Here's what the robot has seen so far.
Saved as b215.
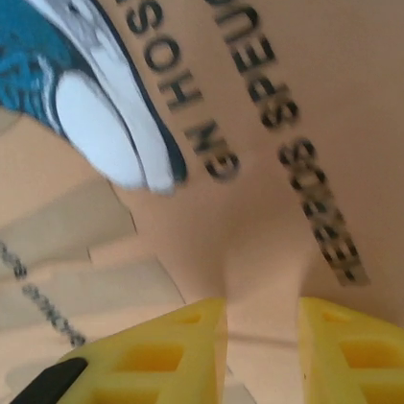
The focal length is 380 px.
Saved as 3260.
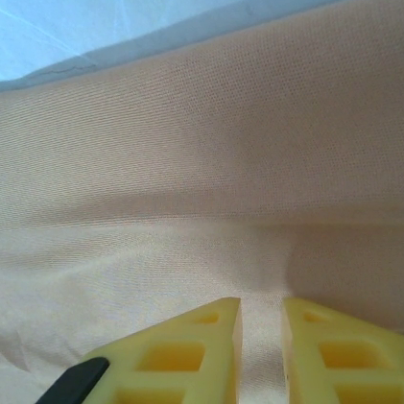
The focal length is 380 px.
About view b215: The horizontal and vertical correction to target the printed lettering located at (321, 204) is 13 mm to the right and 31 mm up.
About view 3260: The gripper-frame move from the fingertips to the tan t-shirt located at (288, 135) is 5 mm to the right, 46 mm up and 3 mm forward.
